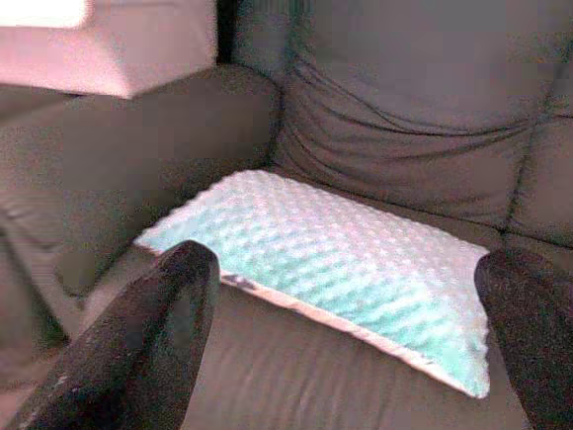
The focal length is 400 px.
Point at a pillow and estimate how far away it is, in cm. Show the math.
Position in the image: (369, 272)
Opposite edges: (198, 195), (486, 326)
Apparent span = sqrt((486 - 198)**2 + (326 - 195)**2) = 316 px
Physical span ~ 38.8 cm
Distance from the camera = focal length * physical span / apparent span = 400 * 38.8 / 316 = 49.1 cm
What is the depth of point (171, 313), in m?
0.07
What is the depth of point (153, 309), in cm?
6.9
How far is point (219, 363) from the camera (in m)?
0.46
